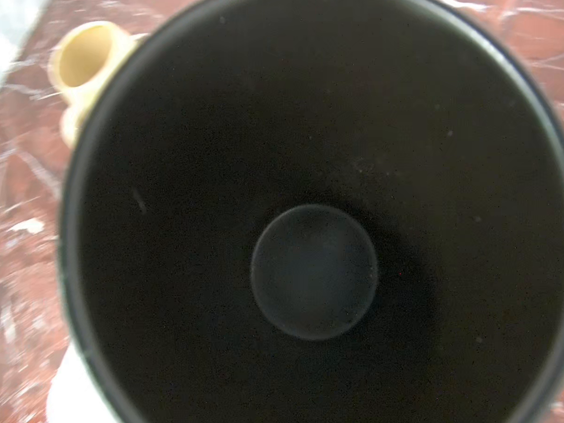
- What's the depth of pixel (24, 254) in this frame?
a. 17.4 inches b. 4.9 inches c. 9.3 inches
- a.
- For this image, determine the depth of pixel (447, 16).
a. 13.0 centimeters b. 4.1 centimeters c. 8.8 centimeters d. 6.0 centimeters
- d.
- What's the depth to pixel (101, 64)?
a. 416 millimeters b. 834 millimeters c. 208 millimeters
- a.
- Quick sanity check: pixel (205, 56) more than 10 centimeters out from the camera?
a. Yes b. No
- b.
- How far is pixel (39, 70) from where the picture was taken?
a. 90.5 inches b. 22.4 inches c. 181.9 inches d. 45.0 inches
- b.
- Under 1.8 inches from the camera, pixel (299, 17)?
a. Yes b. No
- b.
